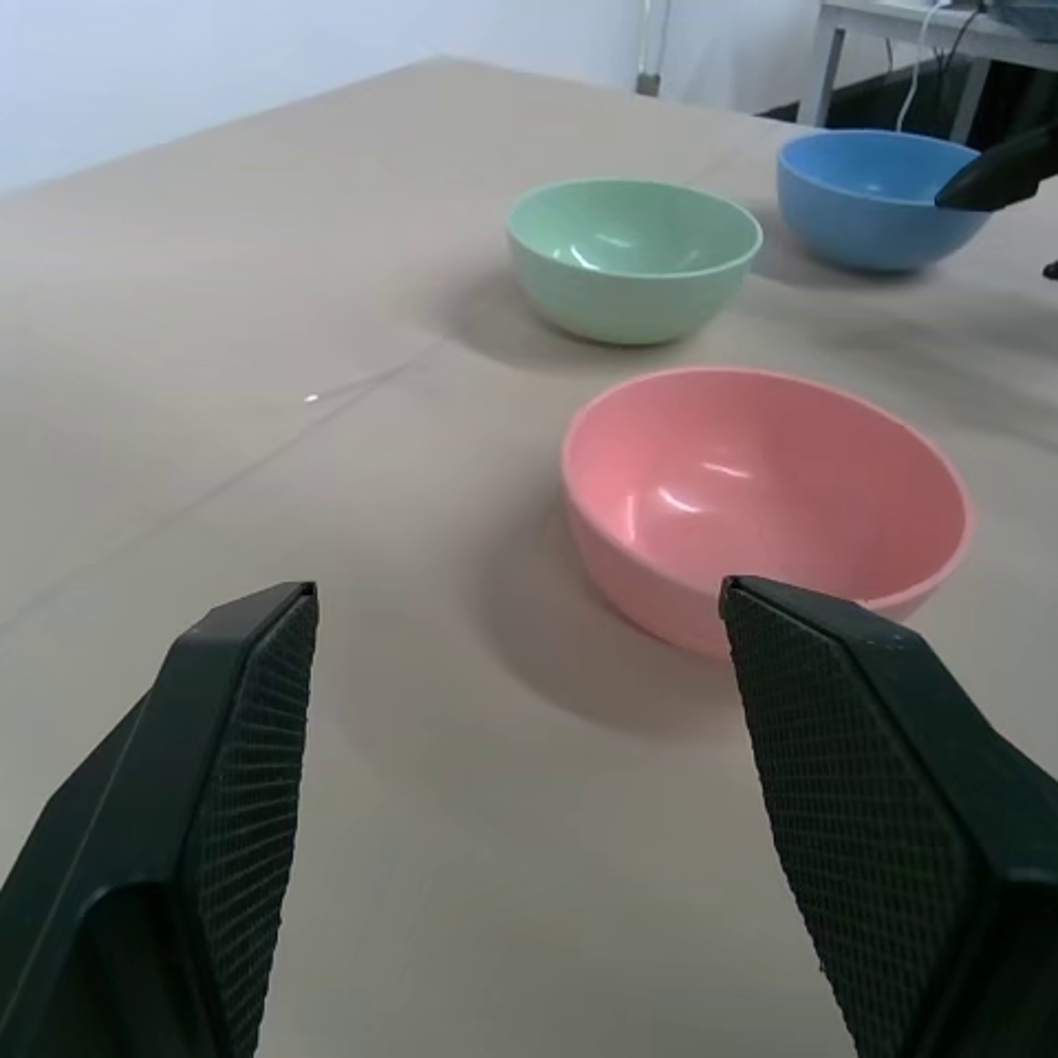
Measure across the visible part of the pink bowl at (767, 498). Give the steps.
Physical size ≈ 12.4 cm
Opposite edges: (576, 539), (947, 460)
Size in pixels = √((947 − 576)² + (539 − 460)²) = 379 px
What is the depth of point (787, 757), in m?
0.09
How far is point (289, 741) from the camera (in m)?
0.09
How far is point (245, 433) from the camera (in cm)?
39.1
